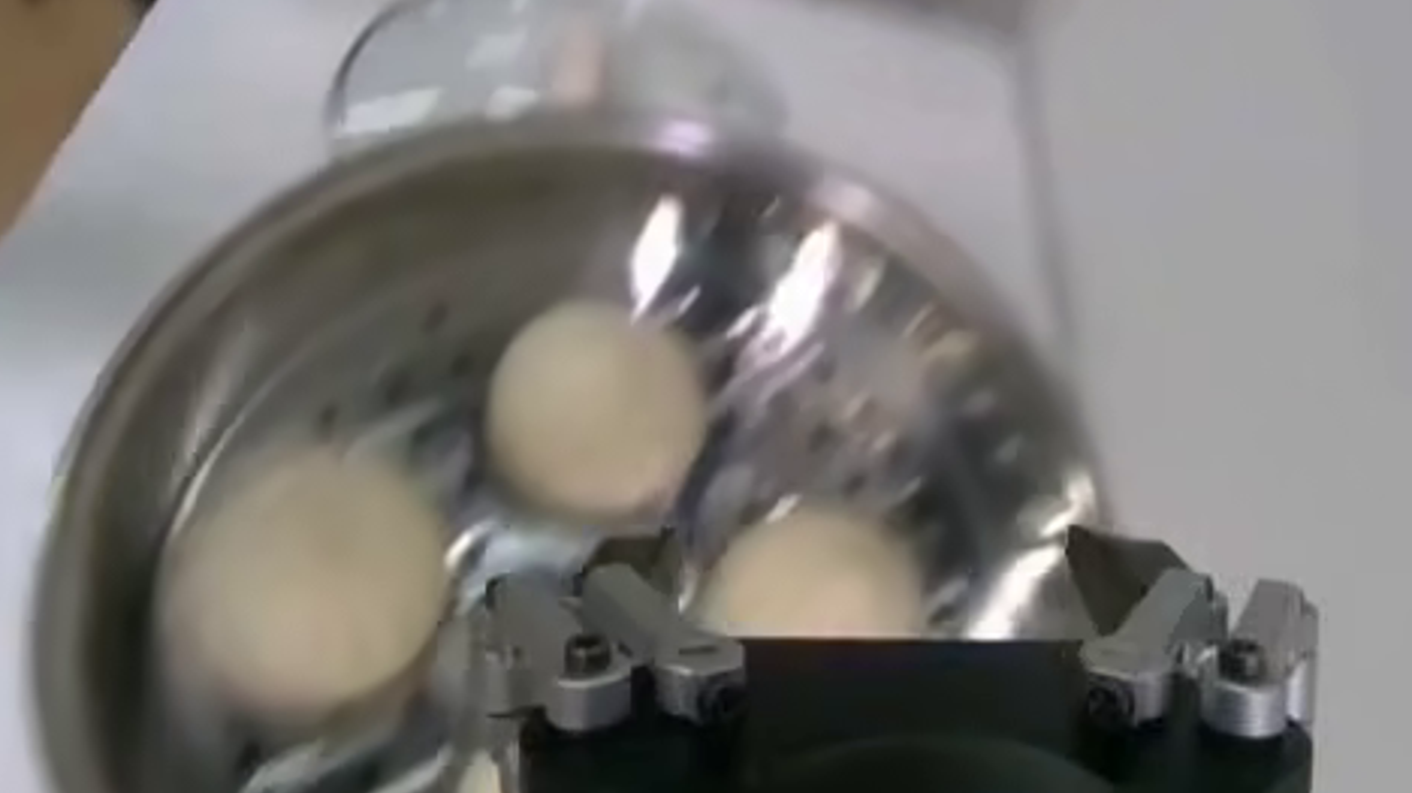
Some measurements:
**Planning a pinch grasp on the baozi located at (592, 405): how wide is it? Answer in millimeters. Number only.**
76

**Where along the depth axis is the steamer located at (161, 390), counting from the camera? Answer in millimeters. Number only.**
273

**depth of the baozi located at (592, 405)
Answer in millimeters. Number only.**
332

